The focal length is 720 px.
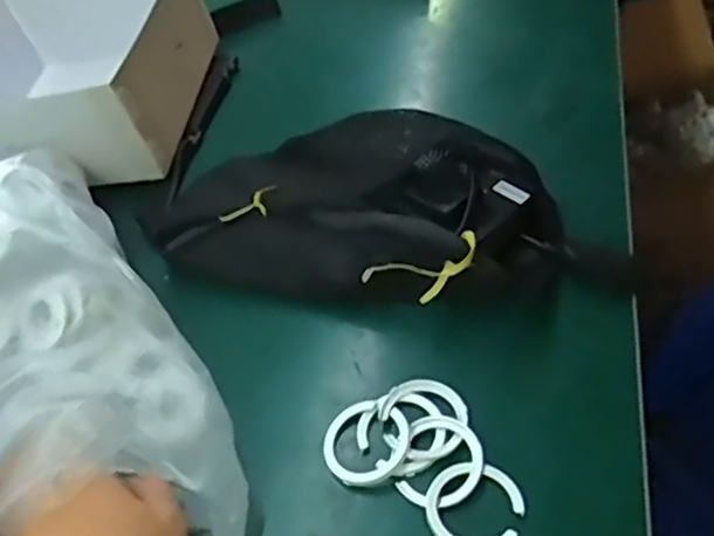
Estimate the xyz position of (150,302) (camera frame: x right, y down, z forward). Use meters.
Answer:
(-0.133, 0.022, 0.466)

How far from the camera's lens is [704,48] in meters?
1.544

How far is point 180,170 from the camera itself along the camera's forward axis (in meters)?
0.608

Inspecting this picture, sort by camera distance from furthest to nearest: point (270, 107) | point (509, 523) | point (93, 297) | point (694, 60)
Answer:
point (694, 60), point (270, 107), point (93, 297), point (509, 523)

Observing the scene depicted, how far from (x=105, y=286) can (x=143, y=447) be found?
0.400 ft

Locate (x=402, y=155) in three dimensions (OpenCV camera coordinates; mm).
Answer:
(34, -85, 541)

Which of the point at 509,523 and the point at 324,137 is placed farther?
the point at 324,137

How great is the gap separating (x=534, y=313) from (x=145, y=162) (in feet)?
1.075

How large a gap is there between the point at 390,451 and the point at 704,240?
119.3 cm

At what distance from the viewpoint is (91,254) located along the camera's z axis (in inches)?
18.39

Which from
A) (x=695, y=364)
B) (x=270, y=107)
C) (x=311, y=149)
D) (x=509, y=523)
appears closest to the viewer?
(x=509, y=523)

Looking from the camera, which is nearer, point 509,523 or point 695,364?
point 509,523

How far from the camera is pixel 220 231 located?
0.509 metres

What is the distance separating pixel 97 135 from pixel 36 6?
0.830ft

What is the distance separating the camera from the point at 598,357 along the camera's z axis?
1.489ft

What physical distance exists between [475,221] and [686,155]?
43.52 inches

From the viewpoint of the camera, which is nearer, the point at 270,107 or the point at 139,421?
the point at 139,421

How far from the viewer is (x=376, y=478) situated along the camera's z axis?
0.406m

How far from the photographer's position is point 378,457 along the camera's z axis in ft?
1.364

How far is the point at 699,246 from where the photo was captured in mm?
1395

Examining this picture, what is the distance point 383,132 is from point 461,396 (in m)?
0.229

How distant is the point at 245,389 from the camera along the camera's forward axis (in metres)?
0.512

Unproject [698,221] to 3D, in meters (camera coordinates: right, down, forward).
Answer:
(0.660, -0.089, 1.396)
